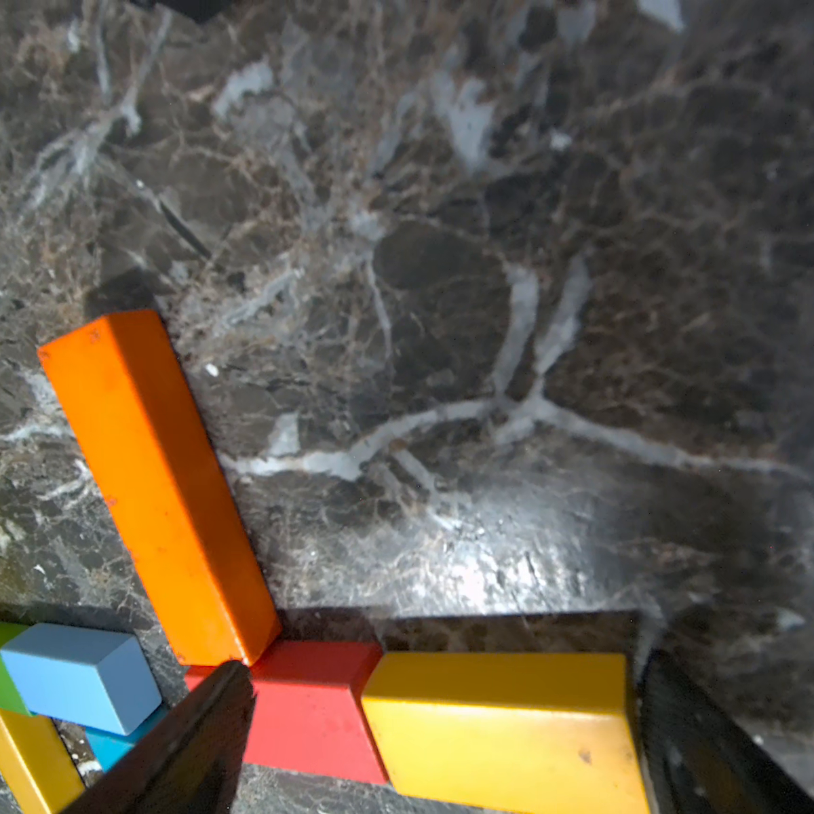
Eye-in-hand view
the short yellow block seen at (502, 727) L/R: Right.
